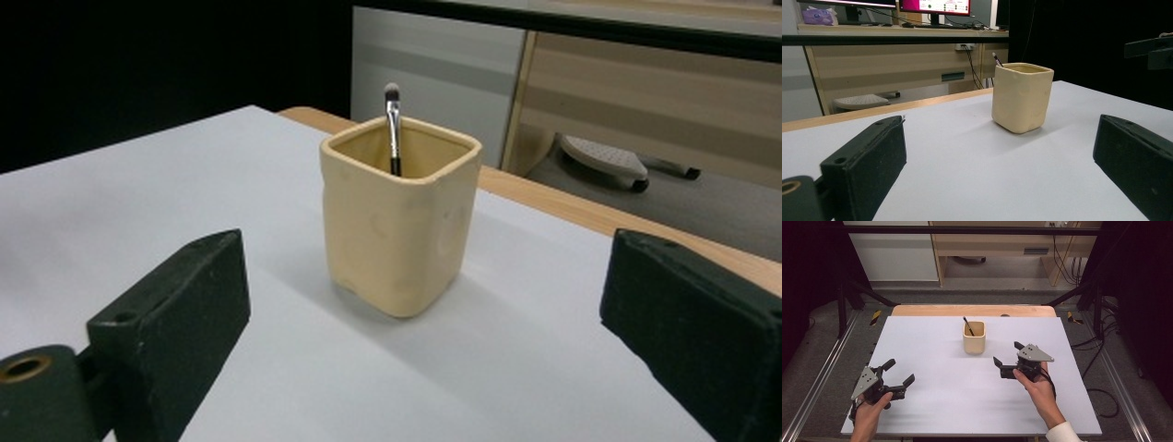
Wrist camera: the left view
### I'm wondering whether the cream cup at <400, 222> is less wide than 50 mm.
[a] Yes [b] No
b

